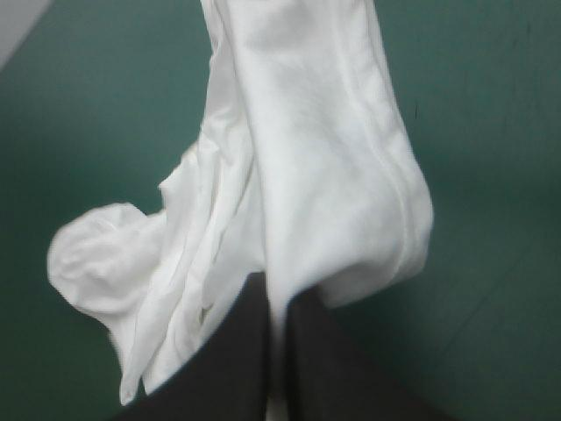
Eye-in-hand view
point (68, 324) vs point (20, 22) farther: point (20, 22)
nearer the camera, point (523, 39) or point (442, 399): point (442, 399)
